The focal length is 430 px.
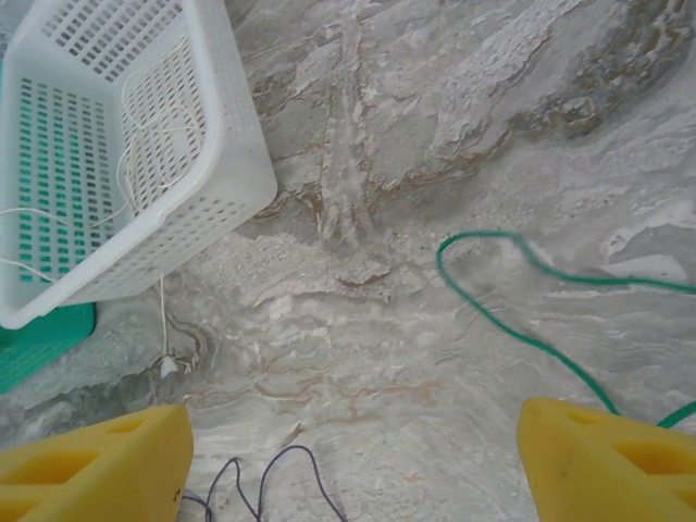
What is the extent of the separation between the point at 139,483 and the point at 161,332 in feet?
1.129

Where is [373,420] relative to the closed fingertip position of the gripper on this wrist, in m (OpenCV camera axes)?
(0.014, 0.065, 0.173)

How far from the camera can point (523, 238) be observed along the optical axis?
0.244 meters

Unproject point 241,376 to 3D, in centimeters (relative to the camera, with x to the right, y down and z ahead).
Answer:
(-8.3, 9.0, 32.9)

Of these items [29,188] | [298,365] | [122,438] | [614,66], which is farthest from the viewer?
[29,188]

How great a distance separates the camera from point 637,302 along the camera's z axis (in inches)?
8.23

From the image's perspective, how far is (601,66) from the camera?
9.50 inches

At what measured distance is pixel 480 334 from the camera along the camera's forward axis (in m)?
0.245

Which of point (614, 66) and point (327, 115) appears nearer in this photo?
point (614, 66)

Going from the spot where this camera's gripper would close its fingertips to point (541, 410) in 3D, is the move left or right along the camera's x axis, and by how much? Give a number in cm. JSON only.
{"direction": "right", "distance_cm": 3.7}

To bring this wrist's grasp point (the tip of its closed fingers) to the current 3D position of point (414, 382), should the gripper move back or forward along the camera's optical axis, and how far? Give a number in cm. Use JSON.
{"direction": "forward", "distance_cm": 16.6}

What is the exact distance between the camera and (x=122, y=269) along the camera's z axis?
1.064ft

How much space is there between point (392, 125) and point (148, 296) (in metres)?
0.281

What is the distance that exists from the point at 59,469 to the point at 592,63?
0.978 feet

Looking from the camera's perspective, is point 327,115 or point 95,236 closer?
point 327,115

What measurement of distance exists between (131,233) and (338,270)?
137mm

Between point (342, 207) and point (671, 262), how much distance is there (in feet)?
0.657

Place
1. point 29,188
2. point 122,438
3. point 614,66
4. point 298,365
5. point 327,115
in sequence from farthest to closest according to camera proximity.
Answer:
point 29,188, point 327,115, point 298,365, point 614,66, point 122,438

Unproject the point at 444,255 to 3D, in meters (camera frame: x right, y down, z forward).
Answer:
(0.059, -0.004, 0.266)

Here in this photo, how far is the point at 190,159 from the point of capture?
41.0 centimetres

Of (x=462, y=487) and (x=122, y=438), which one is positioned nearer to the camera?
(x=122, y=438)

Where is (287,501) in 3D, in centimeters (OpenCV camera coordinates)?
(-4.2, 16.3, 28.6)

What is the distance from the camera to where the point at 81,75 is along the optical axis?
487 mm

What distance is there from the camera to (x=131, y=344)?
408mm

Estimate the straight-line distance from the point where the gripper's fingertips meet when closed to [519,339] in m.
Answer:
0.168

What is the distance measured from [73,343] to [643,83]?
1.728 feet

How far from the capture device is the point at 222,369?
34.1 centimetres
